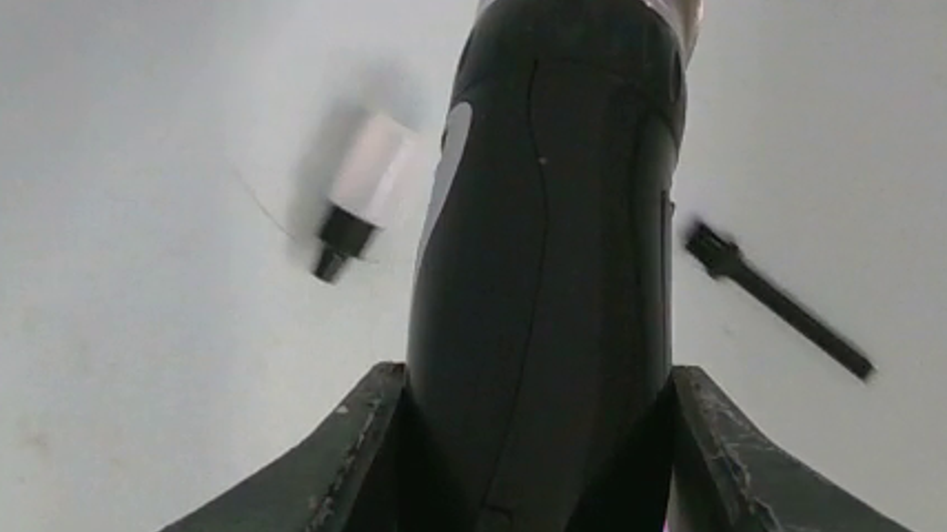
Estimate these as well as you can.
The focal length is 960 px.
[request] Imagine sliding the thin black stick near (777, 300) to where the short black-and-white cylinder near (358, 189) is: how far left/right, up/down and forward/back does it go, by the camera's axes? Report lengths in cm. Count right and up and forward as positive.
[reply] (-13.6, 3.5, -2.8)
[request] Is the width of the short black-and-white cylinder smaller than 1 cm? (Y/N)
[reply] N.
